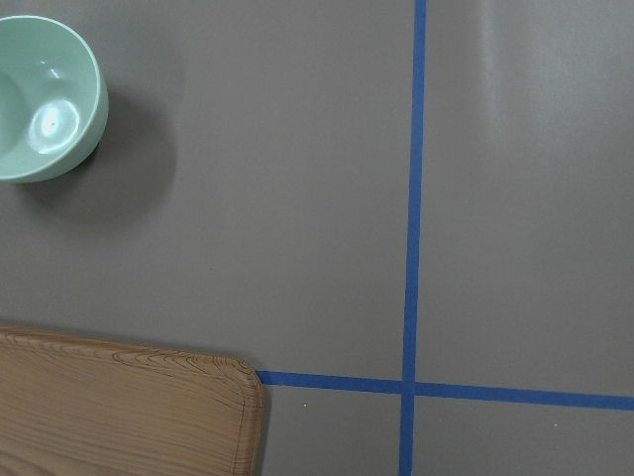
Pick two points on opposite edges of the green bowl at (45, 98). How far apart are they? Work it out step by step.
Physical span ≈ 12.2 cm
Opposite edges: (54, 20), (54, 178)
Span in the image = 178 − 20 = 158 px
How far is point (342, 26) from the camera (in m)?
0.41
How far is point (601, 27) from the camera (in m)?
0.41
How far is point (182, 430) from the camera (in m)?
0.34
